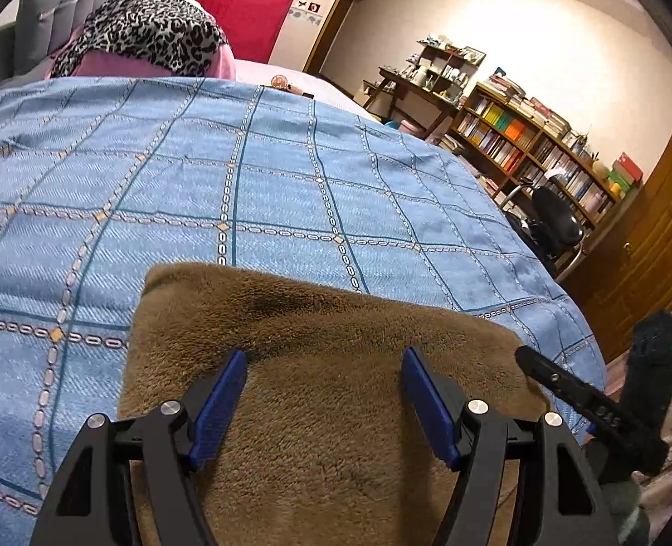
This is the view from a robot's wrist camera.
What's the camera depth reading for the spot at pixel (x=144, y=384) (millimetres)? Just the number. 82
Which sits closer to the camera, the spot at pixel (x=397, y=277) or the spot at pixel (x=525, y=221), in this frame? spot at pixel (x=397, y=277)
depth from camera for the spot at pixel (x=408, y=49)
Report lengths in millimetres. Just the number. 2755
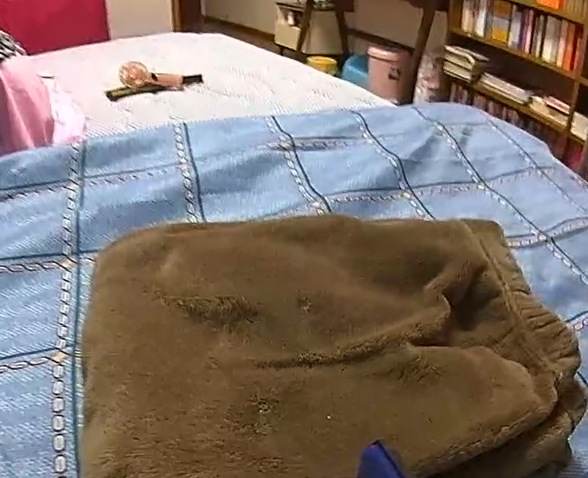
What's the camera depth reading for the spot at pixel (x=282, y=142) (millimetres)? Just the number. 620
Which sits closer to the camera, the spot at pixel (x=453, y=362) or the spot at pixel (x=103, y=418), in this frame? spot at pixel (x=103, y=418)
depth from camera for the spot at pixel (x=243, y=45)
Report lengths in millimetres. Just the number. 2230
